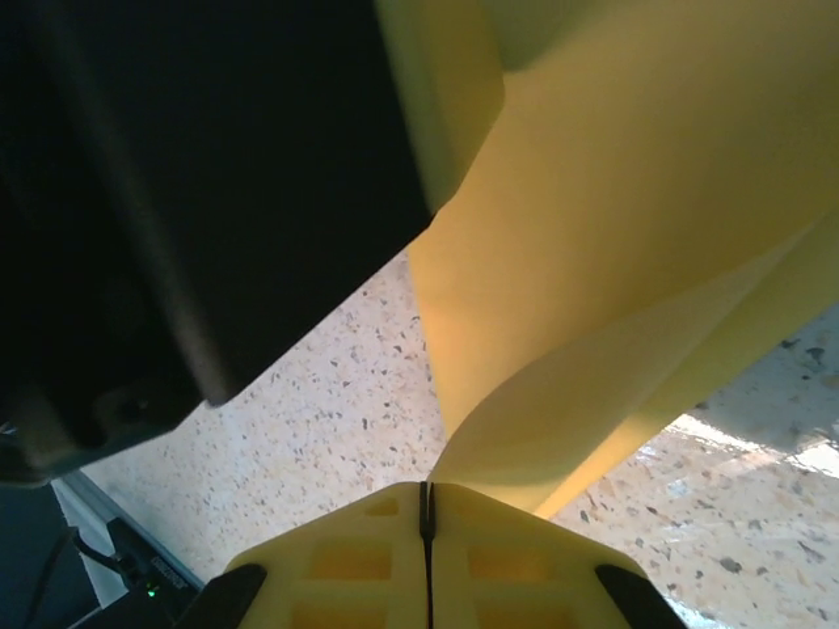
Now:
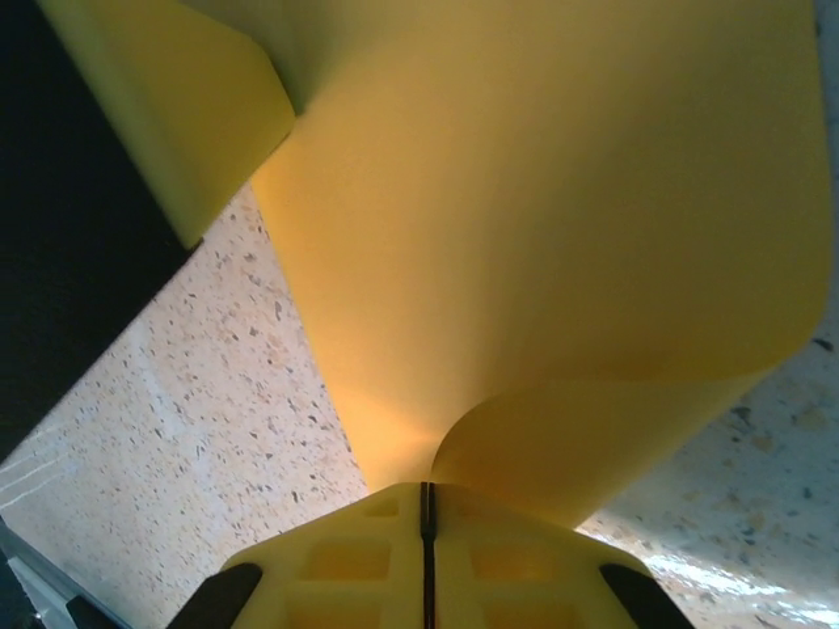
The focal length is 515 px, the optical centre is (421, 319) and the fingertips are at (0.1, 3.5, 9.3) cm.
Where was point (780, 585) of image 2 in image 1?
[827, 512]
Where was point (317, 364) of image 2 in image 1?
[412, 297]
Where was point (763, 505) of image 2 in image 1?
[822, 438]
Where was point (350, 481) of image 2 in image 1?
[424, 409]
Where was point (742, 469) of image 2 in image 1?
[808, 405]
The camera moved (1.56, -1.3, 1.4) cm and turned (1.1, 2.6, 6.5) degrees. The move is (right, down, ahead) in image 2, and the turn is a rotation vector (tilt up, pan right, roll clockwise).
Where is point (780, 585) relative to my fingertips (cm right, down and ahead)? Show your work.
In image 1: (827, 512)
Lens distortion: small
Corrected for the turn = (827, 512) rotated by (-1.1, -2.6, -6.5) degrees = (812, 472)
Parallax in y = 472 − 585 = -113 px
Pixels from centre = 472 − 319 = 153 px
Depth = (focal length × move down − pixels from centre × move ahead) ÷ parallax = (515 × (-1.3) − 153 × 1.4) ÷ (-113) = (-669.5 − 214.2) ÷ (-113) = -883.7 ÷ (-113) = 7.8 cm
Right of the camera = (x − centre x) × depth ÷ focal length = (780 − 421) × 7.8 ÷ 515 = 5.4 cm
Down from the camera = (y − centre y) × depth ÷ focal length = (585 − 319) × 7.8 ÷ 515 = 4.0 cm
Offset = (right, down, depth) − fingertips = (5.4, 4.0, 7.8) − (0.1, 3.5, 9.3) = (5.3, 0.5, -1.5) cm
Between the fingers? no
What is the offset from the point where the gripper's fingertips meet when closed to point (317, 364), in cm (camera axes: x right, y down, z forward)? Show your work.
In image 1: (412, 297)
Lens distortion: small
Corrected for the turn = (412, 297) rotated by (-1.1, -2.6, -6.5) degrees = (387, 309)
Parallax in x = 387 − 317 = 70 px
Pixels from centre = 387 − 421 = -34 px
Depth = (focal length × move right − pixels from centre × move ahead) ÷ parallax = (515 × 1.56 − (-34) × 1.4) ÷ 70 = (803.4 − (-47.6)) ÷ 70 = 851 ÷ 70 = 12.2 cm
Right of the camera = (x − centre x) × depth ÷ focal length = (317 − 421) × 12.2 ÷ 515 = -2.5 cm
Down from the camera = (y − centre y) × depth ÷ focal length = (364 − 319) × 12.2 ÷ 515 = 1.1 cm
Offset = (right, down, depth) − fingertips = (-2.5, 1.1, 12.2) − (0.1, 3.5, 9.3) = (-2.6, -2.4, 2.9) cm
Between the fingers? no
